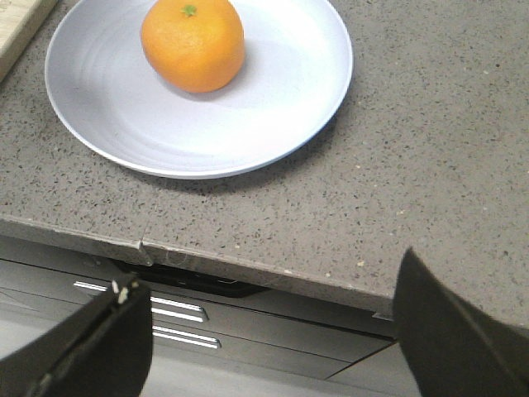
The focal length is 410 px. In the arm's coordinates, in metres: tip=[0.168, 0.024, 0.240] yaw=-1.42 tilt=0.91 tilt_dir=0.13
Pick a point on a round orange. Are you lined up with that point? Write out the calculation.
Round orange: pixel (192, 37)
Going straight down, the gripper lands at: (269, 369)
Error right in the image ≈ -0.047 m
Error up in the image ≈ 0.197 m
Image right, in the arm's axes = (cos(yaw), sin(yaw)) = (cos(-1.42), sin(-1.42)) = (0.150, -0.989)
Image up, in the arm's axes = (-sin(yaw), cos(yaw)) = (0.989, 0.150)
Move = error right × image right + error up × image up = -0.047 × (0.150, -0.989) + 0.197 × (0.989, 0.150) = (0.188, 0.076) m
Target = tip + move = (0.168, 0.024) + (0.188, 0.076) = (0.356, 0.100) m
Distance to move = √(0.188² + 0.076²) = 0.203 m
Lined up (within 0.02 m)? 0.203 ≥ 0.02, so no
